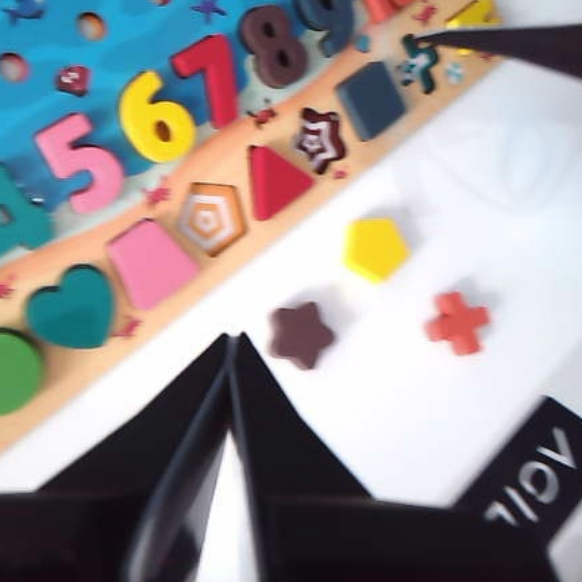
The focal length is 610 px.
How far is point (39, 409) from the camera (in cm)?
21.7
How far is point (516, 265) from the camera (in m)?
0.317
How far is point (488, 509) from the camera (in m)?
0.303
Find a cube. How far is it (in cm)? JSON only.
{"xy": [372, 97], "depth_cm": 27.7}
